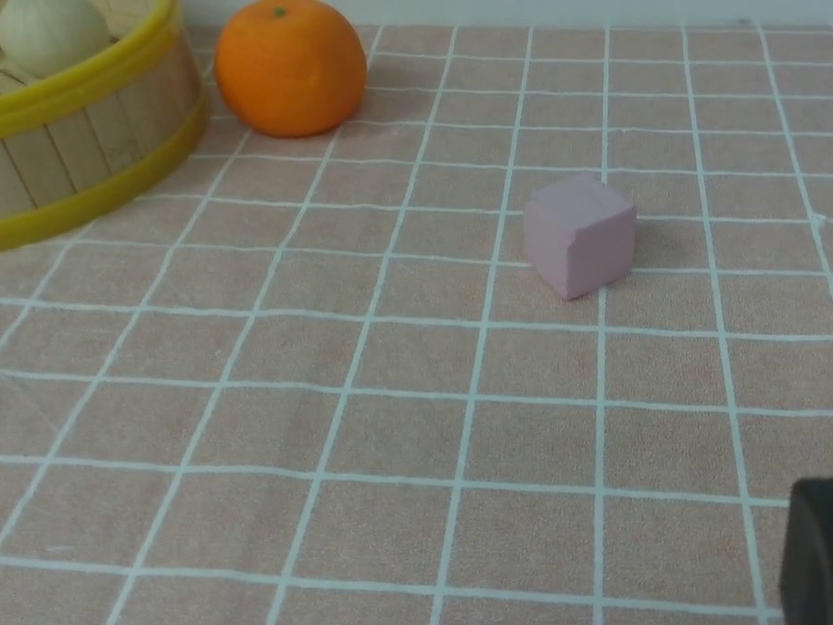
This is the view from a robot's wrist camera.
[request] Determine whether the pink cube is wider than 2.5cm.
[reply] yes
